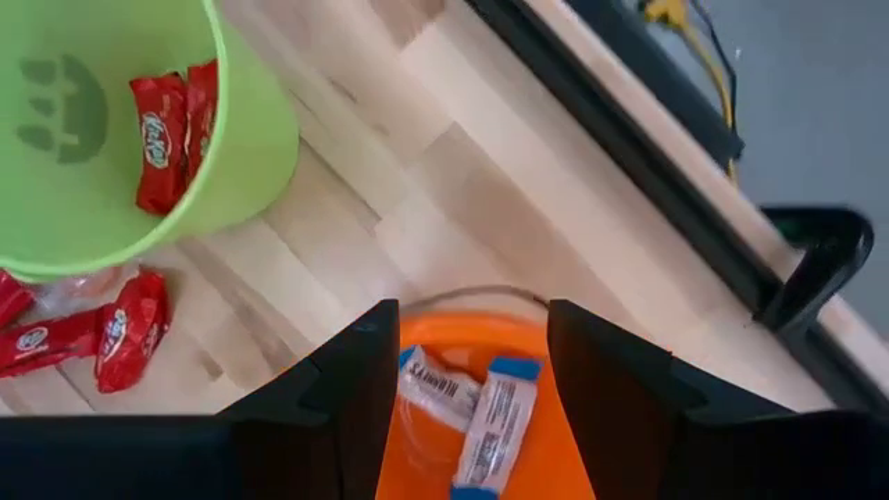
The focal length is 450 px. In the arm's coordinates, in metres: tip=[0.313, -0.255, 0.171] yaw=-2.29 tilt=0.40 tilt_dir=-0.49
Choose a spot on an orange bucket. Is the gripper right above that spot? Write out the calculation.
Orange bucket: pixel (464, 338)
Where the gripper would land: (485, 285)
Error right in the picture ~ -0.013 m
Error up in the picture ~ -0.030 m
Picture right, in the arm's axes = (cos(yaw), sin(yaw)) = (cos(-2.29), sin(-2.29)) = (-0.659, -0.752)
Picture up, in the arm's axes = (-sin(yaw), cos(yaw)) = (0.752, -0.659)
Move = error right * picture right + error up * picture up = -0.013 * (-0.659, -0.752) + (-0.030) * (0.752, -0.659) = (-0.014, 0.030) m
New position = tip + move = (0.313, -0.255) + (-0.014, 0.030) = (0.299, -0.225) m
Length of the move = sqrt((-0.014)**2 + 0.030**2) = 0.033 m
Lined up (within 0.02 m)? 0.033 >= 0.02, so no
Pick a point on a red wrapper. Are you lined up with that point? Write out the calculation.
Red wrapper: pixel (136, 314)
Where the gripper would land: (485, 285)
Error right in the picture ~ -0.215 m
Error up in the picture ~ -0.020 m
Picture right, in the arm's axes = (cos(yaw), sin(yaw)) = (cos(-2.29), sin(-2.29)) = (-0.659, -0.752)
Picture up, in the arm's axes = (-sin(yaw), cos(yaw)) = (0.752, -0.659)
Move = error right * picture right + error up * picture up = -0.215 * (-0.659, -0.752) + (-0.020) * (0.752, -0.659) = (0.127, 0.175) m
New position = tip + move = (0.313, -0.255) + (0.127, 0.175) = (0.440, -0.080) m
Length of the move = sqrt(0.127**2 + 0.175**2) = 0.216 m
Lined up (within 0.02 m)? 0.216 >= 0.02, so no
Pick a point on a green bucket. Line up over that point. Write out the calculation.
Green bucket: pixel (85, 43)
Where the gripper would land: (485, 285)
Error right in the picture ~ -0.210 m
Error up in the picture ~ 0.129 m
Picture right, in the arm's axes = (cos(yaw), sin(yaw)) = (cos(-2.29), sin(-2.29)) = (-0.659, -0.752)
Picture up, in the arm's axes = (-sin(yaw), cos(yaw)) = (0.752, -0.659)
Move = error right * picture right + error up * picture up = -0.210 * (-0.659, -0.752) + 0.129 * (0.752, -0.659) = (0.235, 0.073) m
New position = tip + move = (0.313, -0.255) + (0.235, 0.073) = (0.548, -0.182) m
Length of the move = sqrt(0.235**2 + 0.073**2) = 0.246 m
Already lined up (within 0.02 m)? 0.246 >= 0.02, so no
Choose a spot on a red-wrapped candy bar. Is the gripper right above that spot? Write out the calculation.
Red-wrapped candy bar: pixel (202, 97)
Where the gripper would land: (485, 285)
Error right in the picture ~ -0.168 m
Error up in the picture ~ 0.111 m
Picture right, in the arm's axes = (cos(yaw), sin(yaw)) = (cos(-2.29), sin(-2.29)) = (-0.659, -0.752)
Picture up, in the arm's axes = (-sin(yaw), cos(yaw)) = (0.752, -0.659)
Move = error right * picture right + error up * picture up = -0.168 * (-0.659, -0.752) + 0.111 * (0.752, -0.659) = (0.194, 0.053) m
New position = tip + move = (0.313, -0.255) + (0.194, 0.053) = (0.507, -0.202) m
Length of the move = sqrt(0.194**2 + 0.053**2) = 0.201 m
Lined up (within 0.02 m)? 0.201 >= 0.02, so no
